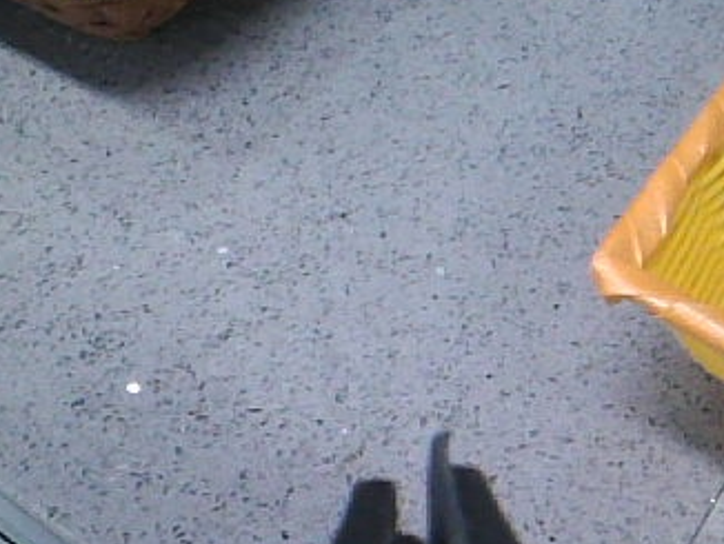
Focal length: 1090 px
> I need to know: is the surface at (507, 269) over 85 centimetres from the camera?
nope
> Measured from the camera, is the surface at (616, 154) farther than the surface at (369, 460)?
yep
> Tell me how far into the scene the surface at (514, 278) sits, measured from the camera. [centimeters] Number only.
38.9
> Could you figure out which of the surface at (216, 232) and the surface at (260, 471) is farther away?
surface at (216, 232)
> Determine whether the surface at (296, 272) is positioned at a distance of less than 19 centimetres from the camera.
nope
